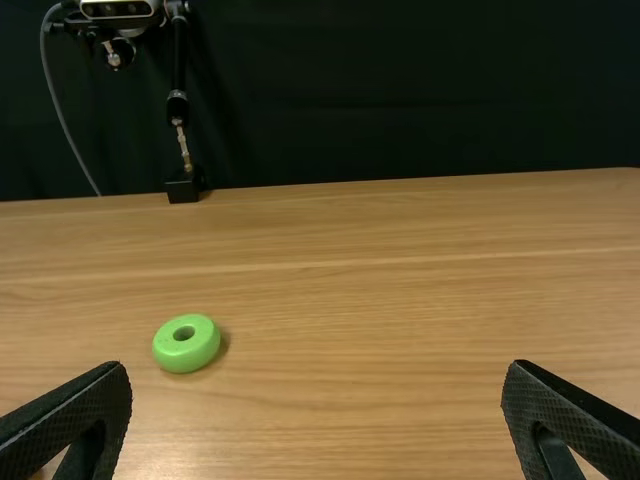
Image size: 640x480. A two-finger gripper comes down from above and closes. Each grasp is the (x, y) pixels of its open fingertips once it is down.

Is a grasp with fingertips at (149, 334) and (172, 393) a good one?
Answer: No

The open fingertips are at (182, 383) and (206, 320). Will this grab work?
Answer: Yes

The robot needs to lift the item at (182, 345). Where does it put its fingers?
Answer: [[143, 366], [232, 332]]

